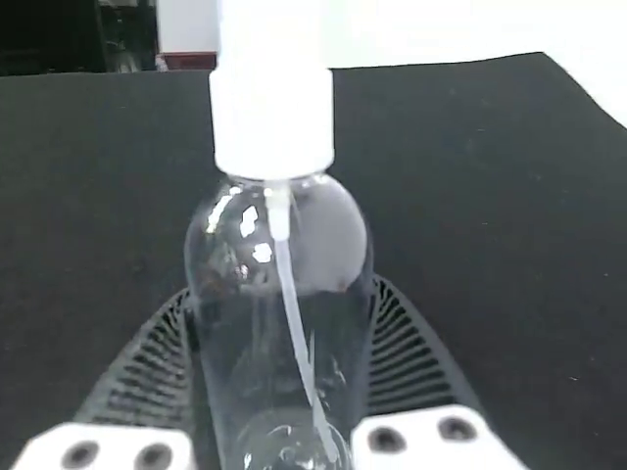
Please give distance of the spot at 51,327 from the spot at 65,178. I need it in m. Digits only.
0.097
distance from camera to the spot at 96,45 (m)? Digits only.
1.369
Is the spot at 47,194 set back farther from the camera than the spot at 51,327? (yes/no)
Yes.
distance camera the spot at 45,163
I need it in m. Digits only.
0.256
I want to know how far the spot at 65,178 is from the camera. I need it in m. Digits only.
0.249
